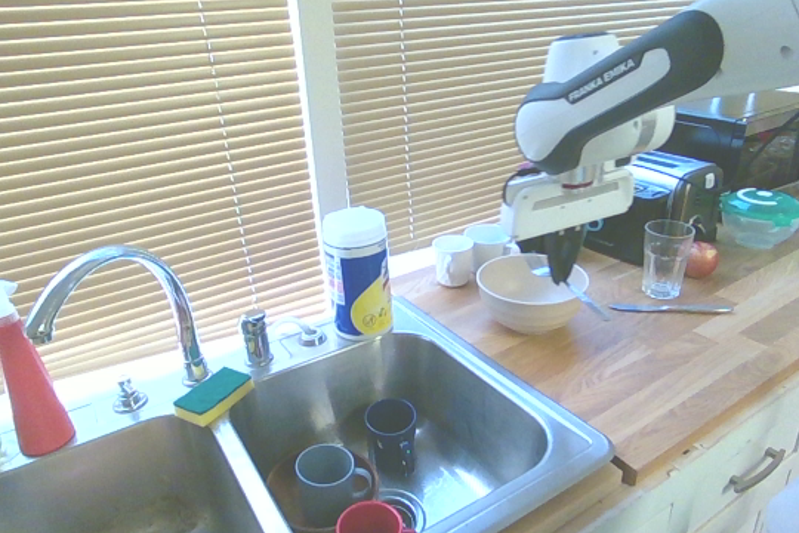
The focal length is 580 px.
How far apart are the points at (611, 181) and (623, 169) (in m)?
0.024
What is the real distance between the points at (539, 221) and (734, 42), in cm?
36.9
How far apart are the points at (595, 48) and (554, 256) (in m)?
0.302
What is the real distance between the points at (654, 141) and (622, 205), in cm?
19.3
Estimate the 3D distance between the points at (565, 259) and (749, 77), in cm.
42.0
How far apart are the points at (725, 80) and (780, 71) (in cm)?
3.6
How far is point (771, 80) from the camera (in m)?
0.456
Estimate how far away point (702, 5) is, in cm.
46.4
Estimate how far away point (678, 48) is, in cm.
46.8
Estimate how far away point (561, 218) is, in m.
0.802
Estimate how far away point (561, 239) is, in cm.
82.8
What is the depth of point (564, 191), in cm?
78.4
